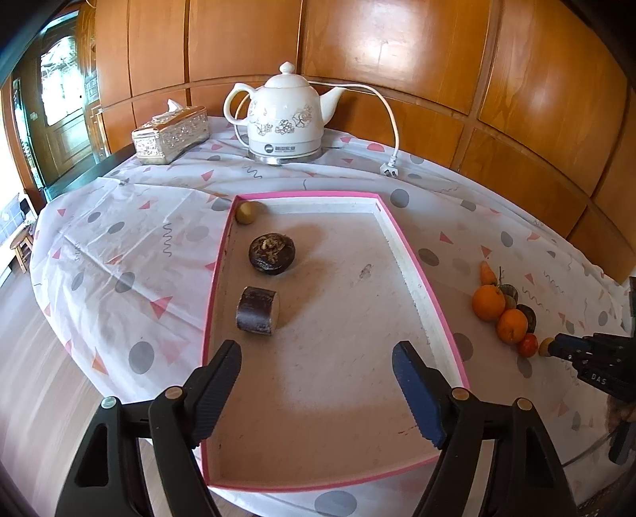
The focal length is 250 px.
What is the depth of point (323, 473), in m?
0.13
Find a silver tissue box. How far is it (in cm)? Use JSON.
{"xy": [171, 133], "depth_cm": 40.0}
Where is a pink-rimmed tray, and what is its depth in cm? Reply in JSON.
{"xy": [317, 411], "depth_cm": 15.9}
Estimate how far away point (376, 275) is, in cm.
25.0
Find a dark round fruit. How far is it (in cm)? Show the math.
Pixel: (272, 252)
Edge pixels: (249, 246), (293, 260)
Span in pixels = sqrt((293 - 249)^2 + (260 - 246)^2) = 46 px
Physical span ≈ 4.5 cm
Depth = focal length * physical span / span in pixels = 250 * 4.5 / 46 = 24.5 cm
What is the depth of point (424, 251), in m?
0.29
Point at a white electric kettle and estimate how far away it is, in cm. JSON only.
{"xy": [286, 121], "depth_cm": 35.6}
